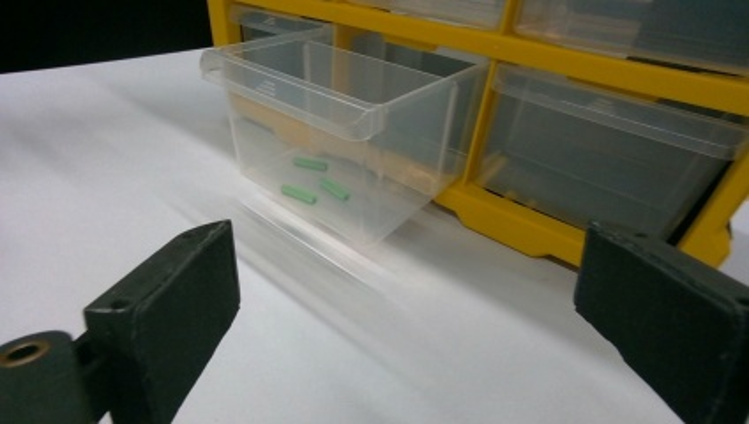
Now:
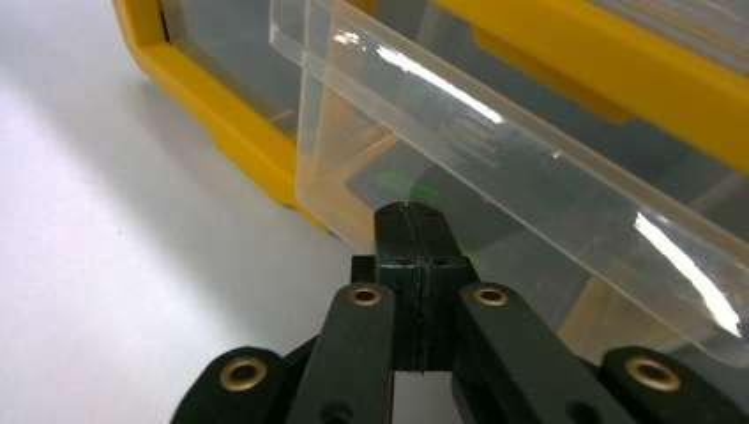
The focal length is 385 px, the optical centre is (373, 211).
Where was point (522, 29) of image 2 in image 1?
[394, 29]
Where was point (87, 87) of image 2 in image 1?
[205, 122]
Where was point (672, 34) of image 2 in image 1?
[435, 19]
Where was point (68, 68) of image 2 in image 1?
[193, 116]
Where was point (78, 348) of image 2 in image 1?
[228, 201]
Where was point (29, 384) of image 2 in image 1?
[211, 210]
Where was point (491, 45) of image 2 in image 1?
[389, 39]
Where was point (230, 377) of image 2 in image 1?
on the gripper
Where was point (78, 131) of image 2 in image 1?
[206, 137]
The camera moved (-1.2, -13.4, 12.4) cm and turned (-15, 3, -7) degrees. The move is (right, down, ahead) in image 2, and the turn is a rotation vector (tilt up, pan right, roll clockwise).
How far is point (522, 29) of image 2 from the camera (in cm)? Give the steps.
Same point in image 1: (394, 29)
Lens distortion: small
Without the rotation = (394, 29) rotated by (15, -3, 7) degrees = (409, -111)
Parallax in y = -111 - 29 = -140 px
Pixels from centre = -111 - 211 = -322 px
Depth = (focal length · move down - pixels from centre · move ahead) / parallax = (385 · (-13.4) - (-322) · 12.4) / (-140) = (-5159 - (-3992.8)) / (-140) = -1166.2 / (-140) = 8.3 cm
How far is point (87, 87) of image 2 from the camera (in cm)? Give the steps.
Same point in image 1: (205, 122)
Lens distortion: small
Without the rotation = (205, 122) rotated by (15, -3, 7) degrees = (180, -23)
Parallax in y = -23 - 87 = -110 px
Pixels from centre = -23 - 211 = -234 px
Depth = (focal length · move down - pixels from centre · move ahead) / parallax = (385 · (-13.4) - (-234) · 12.4) / (-110) = (-5159 - (-2901.6)) / (-110) = -2257.4 / (-110) = 20.5 cm
